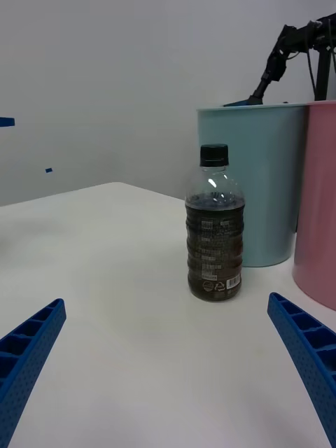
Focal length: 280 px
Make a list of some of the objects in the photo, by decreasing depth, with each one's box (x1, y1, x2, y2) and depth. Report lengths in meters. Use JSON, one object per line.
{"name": "light blue bin", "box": [198, 104, 307, 267], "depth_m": 0.335}
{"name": "pink bin", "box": [293, 101, 336, 309], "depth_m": 0.320}
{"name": "dark plastic bottle", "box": [186, 145, 245, 301], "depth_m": 0.291}

